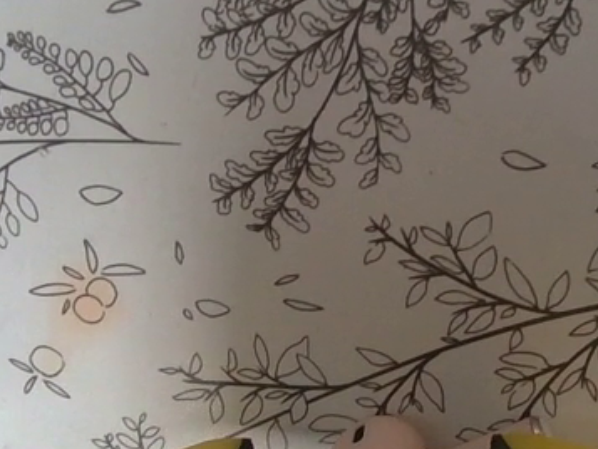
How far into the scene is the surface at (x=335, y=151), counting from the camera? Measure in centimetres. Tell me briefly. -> 9.0 centimetres from the camera.
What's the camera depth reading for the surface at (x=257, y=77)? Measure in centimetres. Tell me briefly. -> Depth: 9.0 centimetres.
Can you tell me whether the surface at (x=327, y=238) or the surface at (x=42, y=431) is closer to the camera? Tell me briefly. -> That's the surface at (x=327, y=238).
